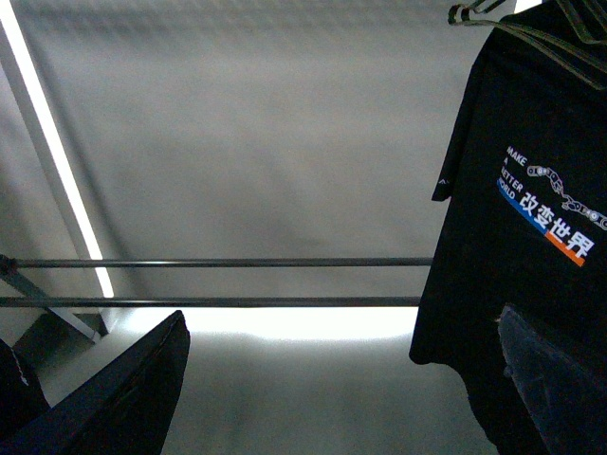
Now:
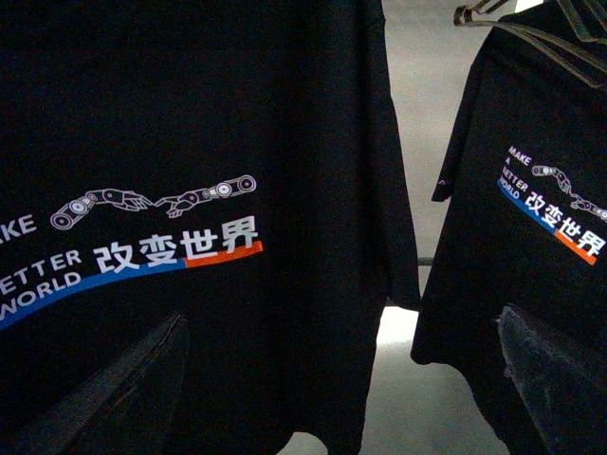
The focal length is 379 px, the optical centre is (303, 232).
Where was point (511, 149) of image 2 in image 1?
[509, 149]
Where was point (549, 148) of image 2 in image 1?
[544, 149]
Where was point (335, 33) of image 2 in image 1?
moved
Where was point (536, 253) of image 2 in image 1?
[530, 254]
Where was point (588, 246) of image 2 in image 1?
[577, 248]
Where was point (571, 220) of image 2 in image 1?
[561, 221]
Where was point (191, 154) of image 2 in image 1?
moved
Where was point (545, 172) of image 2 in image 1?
[539, 172]
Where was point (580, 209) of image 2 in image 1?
[571, 210]
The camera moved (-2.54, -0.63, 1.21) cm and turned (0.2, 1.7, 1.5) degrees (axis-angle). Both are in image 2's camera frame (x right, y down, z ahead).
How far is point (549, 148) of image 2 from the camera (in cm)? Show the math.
In image 1: (544, 149)
Lens distortion: small
Without the rotation = (544, 149) rotated by (-0.2, -1.7, -1.5) degrees = (526, 146)
Shift in x = 526 - 549 = -23 px
Pixels from centre = 526 - 303 = 223 px
Depth = (focal length * move right - pixels from centre * move ahead) / shift = (379 * (-2.54) - 223 * 1.21) / (-23) = (-962.66 - 269.83) / (-23) = -1232.49 / (-23) = 53.6 cm
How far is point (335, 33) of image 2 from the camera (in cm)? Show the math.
In image 1: it moved, so can't triangulate
Depth ~ 27.8 cm
